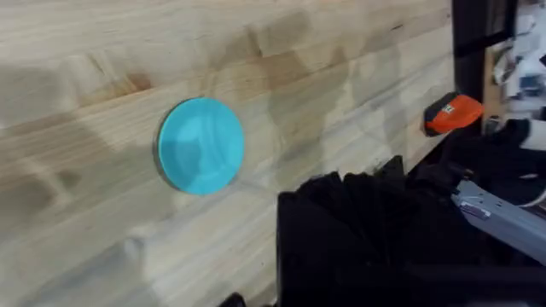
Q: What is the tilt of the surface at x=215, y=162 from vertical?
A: 88 deg.
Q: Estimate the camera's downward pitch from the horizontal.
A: 47 deg.
